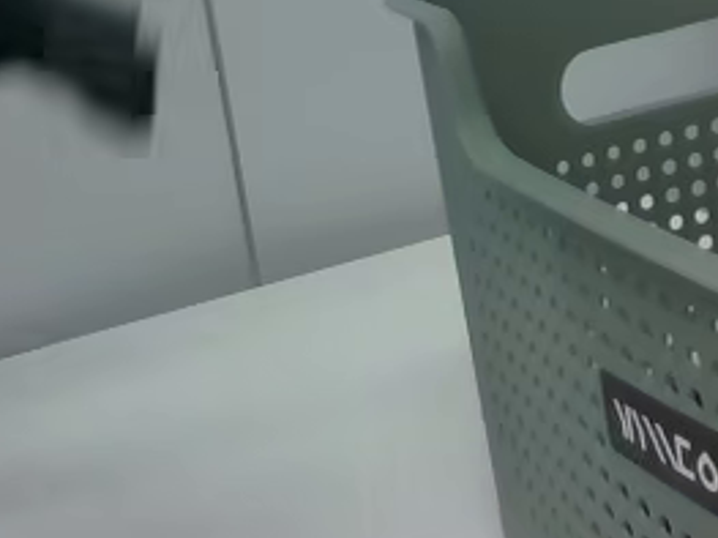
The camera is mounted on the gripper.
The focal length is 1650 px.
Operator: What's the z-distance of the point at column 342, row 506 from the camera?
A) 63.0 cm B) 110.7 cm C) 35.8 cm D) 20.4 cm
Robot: A
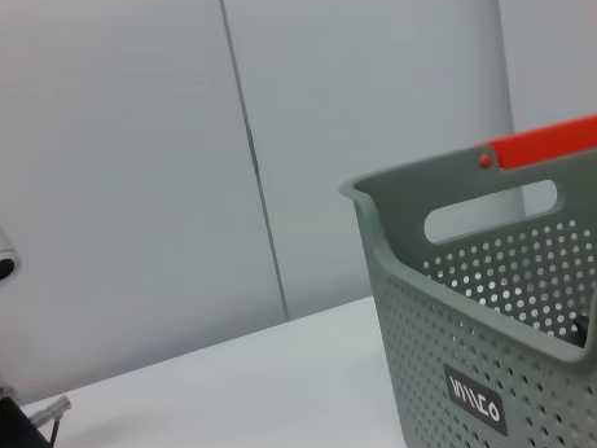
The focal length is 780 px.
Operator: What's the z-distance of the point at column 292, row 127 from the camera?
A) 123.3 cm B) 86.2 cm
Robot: B
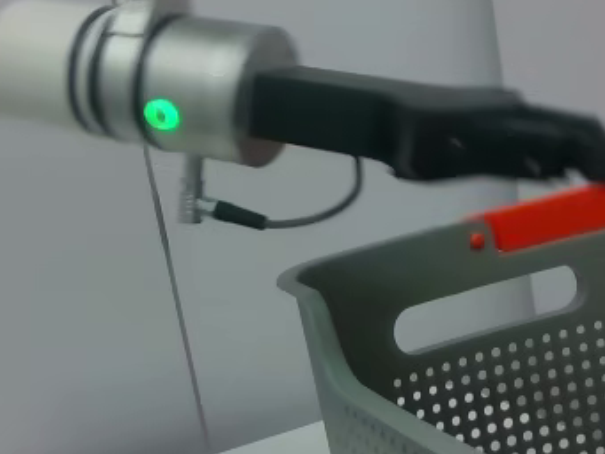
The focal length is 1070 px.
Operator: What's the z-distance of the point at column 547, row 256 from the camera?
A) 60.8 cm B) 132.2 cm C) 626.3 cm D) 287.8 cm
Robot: A
